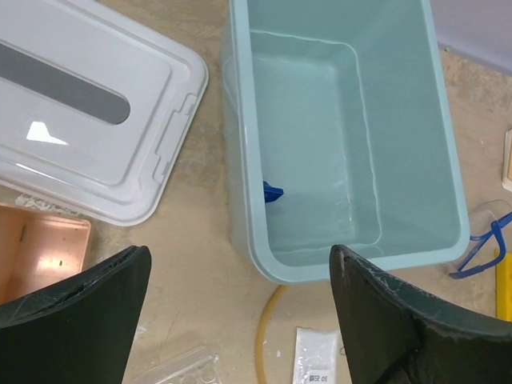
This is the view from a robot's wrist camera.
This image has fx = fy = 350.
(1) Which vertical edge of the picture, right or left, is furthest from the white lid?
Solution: right
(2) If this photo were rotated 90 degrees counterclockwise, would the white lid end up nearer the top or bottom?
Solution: bottom
